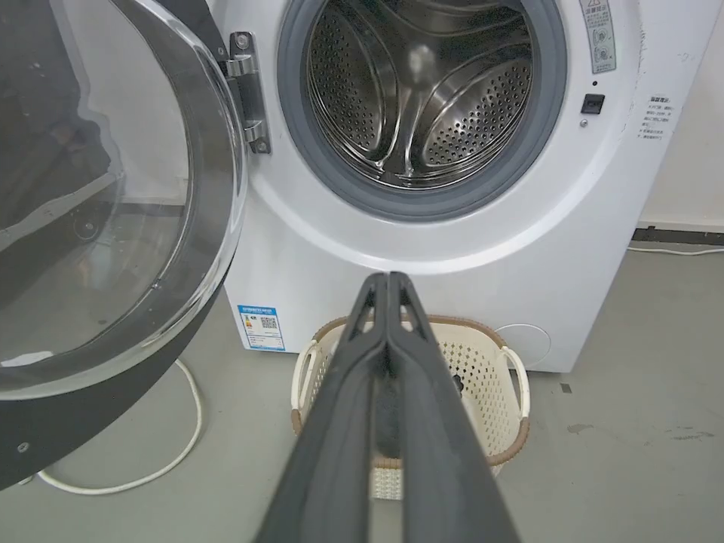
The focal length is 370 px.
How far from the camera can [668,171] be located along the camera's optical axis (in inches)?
34.90

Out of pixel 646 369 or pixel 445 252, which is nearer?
pixel 445 252

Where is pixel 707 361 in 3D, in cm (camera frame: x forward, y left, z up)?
(66.2, -69.4, -18.4)

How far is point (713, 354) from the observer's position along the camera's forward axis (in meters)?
0.676

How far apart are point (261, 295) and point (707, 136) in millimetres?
1128

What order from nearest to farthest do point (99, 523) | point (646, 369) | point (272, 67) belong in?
point (272, 67) → point (99, 523) → point (646, 369)

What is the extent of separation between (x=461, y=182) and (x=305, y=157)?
214mm

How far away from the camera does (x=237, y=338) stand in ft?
2.609

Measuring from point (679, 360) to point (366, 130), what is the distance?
811 millimetres

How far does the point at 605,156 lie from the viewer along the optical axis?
0.414m

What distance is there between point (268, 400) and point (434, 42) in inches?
29.24

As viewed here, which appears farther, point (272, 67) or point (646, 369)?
point (646, 369)

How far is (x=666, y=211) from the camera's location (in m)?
0.951

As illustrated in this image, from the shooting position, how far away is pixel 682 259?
3.080 feet

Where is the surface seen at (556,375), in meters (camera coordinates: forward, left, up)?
(0.667, -0.368, -0.199)

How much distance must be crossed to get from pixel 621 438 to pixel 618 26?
1.949ft

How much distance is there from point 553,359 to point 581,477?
0.183 m

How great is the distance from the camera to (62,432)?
0.332 m

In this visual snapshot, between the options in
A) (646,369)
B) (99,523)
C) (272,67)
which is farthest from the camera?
(646,369)

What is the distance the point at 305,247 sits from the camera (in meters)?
0.561

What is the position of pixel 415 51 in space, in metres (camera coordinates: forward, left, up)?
(0.717, -0.106, 0.443)

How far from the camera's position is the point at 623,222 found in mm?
449
